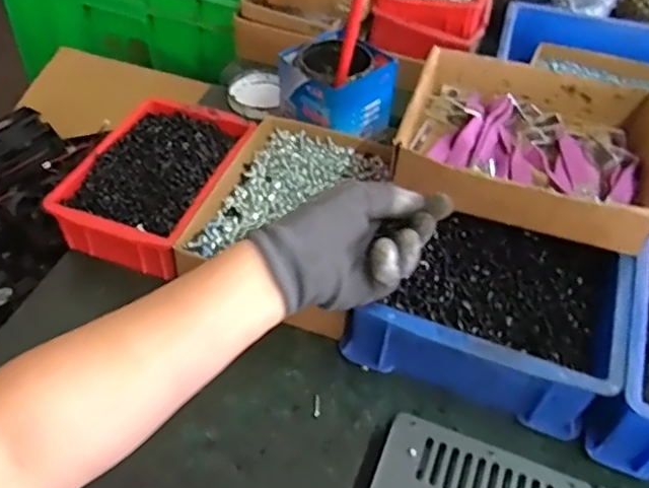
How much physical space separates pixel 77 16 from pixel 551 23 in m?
0.737

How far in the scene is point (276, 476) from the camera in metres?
0.452

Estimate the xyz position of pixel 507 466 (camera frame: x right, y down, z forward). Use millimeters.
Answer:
(135, 164, 457)

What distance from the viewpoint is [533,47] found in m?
0.841

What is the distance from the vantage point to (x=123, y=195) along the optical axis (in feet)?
1.846

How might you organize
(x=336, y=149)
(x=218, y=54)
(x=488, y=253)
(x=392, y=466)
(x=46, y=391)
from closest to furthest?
(x=46, y=391) → (x=392, y=466) → (x=488, y=253) → (x=336, y=149) → (x=218, y=54)

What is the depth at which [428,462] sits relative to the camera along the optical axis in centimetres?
45.6

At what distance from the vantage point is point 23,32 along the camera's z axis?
106.6cm

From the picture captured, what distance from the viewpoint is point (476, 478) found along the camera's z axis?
0.450 metres

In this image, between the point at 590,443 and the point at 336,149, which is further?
the point at 336,149

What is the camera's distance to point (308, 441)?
0.472m

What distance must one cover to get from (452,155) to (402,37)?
0.974ft

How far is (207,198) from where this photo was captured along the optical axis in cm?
56.9

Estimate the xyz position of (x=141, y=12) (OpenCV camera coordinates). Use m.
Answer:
(-0.281, -0.355, 0.954)

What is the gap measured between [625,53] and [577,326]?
18.79 inches

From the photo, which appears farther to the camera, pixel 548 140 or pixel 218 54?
pixel 218 54

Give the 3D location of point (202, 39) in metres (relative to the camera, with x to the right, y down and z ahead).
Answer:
(-0.193, -0.323, 0.982)

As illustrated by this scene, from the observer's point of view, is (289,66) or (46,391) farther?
(289,66)

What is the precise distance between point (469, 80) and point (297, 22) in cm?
26.7

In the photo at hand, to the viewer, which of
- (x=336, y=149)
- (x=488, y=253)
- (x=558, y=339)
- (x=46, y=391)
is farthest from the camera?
(x=336, y=149)

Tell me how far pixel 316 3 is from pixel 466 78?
10.57 inches

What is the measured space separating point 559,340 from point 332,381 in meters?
0.185

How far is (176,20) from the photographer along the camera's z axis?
3.144 feet
